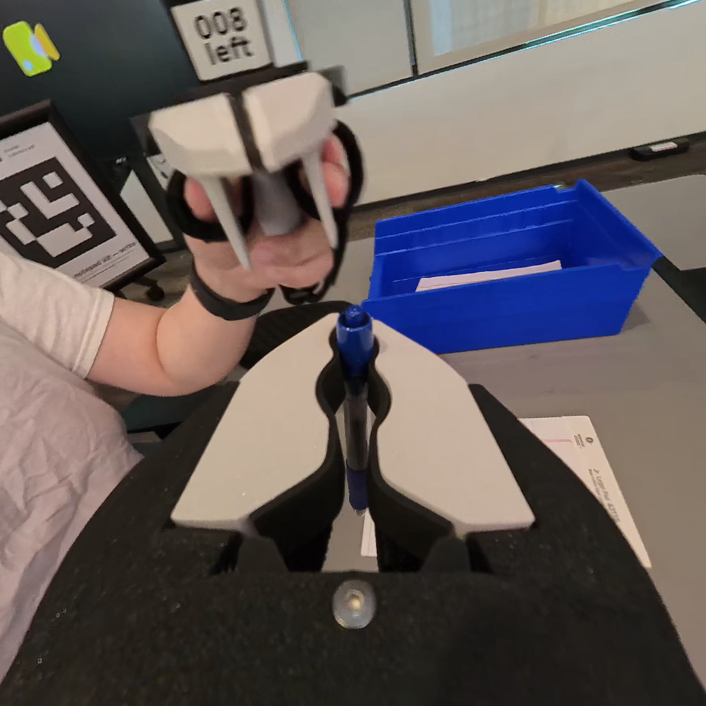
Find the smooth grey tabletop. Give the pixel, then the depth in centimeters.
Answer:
(579, 368), 37.8 centimeters

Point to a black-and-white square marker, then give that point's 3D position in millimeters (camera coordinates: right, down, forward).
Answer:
(42, 205), at (-545, -257, 640)

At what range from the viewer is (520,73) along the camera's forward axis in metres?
2.246

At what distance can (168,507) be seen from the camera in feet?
0.211

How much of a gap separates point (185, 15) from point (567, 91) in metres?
2.952

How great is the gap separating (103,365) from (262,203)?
1.111 feet

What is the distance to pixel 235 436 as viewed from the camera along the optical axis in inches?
3.08

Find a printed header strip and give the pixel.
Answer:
[588, 476]

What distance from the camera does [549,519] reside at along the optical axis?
6.3 cm

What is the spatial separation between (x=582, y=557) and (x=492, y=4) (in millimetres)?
3014

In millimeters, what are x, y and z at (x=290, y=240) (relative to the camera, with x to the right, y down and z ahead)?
(-32, -58, 189)

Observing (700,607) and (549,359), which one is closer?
(700,607)

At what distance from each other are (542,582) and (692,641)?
0.271m

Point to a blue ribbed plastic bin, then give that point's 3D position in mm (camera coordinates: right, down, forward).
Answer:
[509,299], at (161, -55, 371)

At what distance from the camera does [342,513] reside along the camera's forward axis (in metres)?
0.329

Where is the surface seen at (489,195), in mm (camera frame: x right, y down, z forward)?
(962, -1105, 2550)

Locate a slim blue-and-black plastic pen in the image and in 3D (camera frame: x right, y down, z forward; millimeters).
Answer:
(355, 415), at (1, 22, 128)

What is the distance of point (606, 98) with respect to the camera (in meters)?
2.274

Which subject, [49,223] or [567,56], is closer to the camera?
[49,223]

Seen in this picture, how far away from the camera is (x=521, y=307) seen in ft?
1.238

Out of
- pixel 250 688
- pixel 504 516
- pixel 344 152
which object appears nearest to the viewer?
pixel 250 688

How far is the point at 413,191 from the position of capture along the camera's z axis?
2.771 metres
